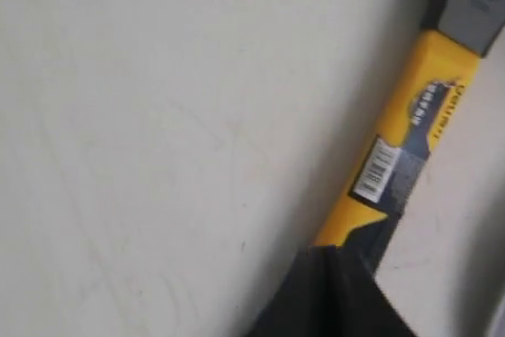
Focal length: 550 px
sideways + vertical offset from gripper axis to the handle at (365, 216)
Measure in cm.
1.4 centimetres to the right, 2.9 centimetres down
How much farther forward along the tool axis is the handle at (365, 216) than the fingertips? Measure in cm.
Roughly 8.5 centimetres
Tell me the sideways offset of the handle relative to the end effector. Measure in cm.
1.4 centimetres to the right
